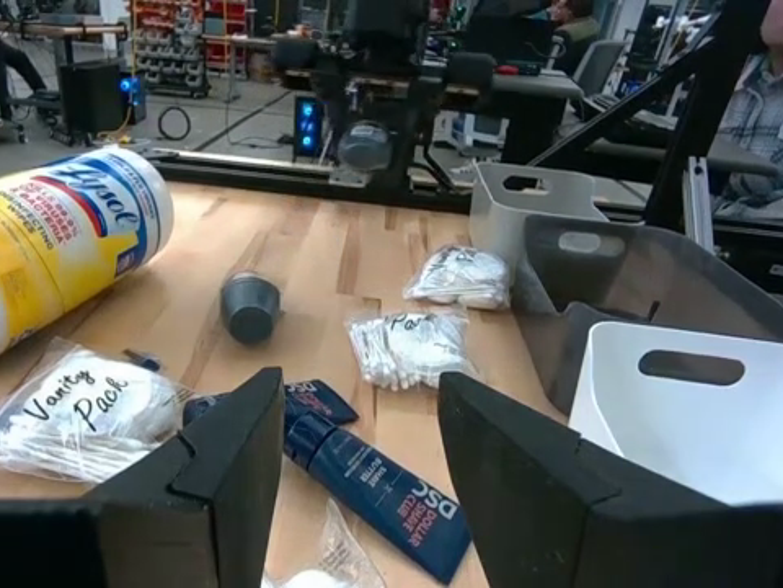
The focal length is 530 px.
With the white packet and the dark tube compared, the object at the greater distance from the fingertips is the white packet.
For the dark tube to get to the canister, it must be dragged across the image to the left.
the on-screen vertical direction for getting the canister to the dark tube is down
